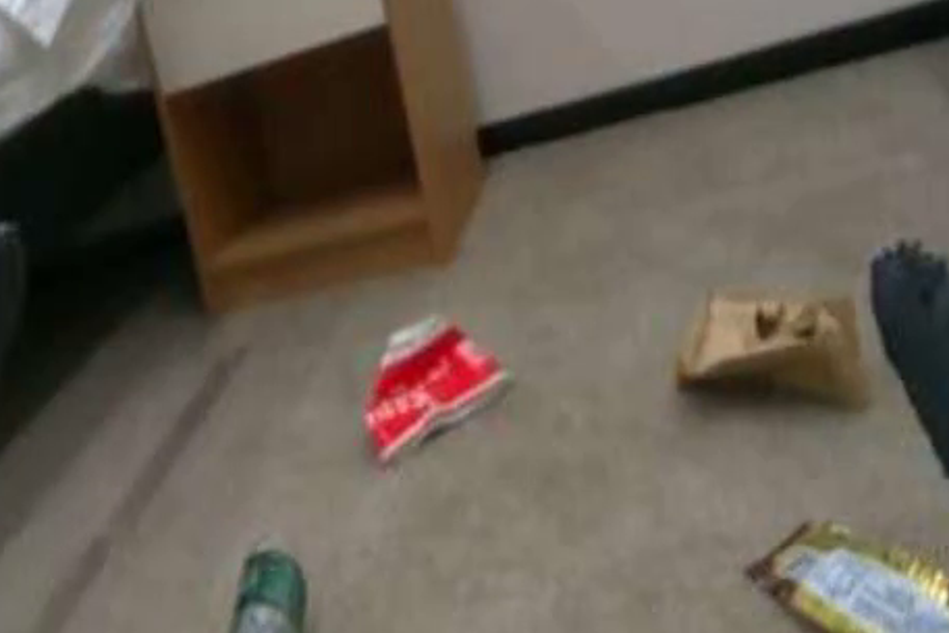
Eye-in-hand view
From the camera's point of view, which is nearer: the green label seen at (273, 582) or the red-and-white packet seen at (439, 374)? Reply in plain English. The green label, by the look of it.
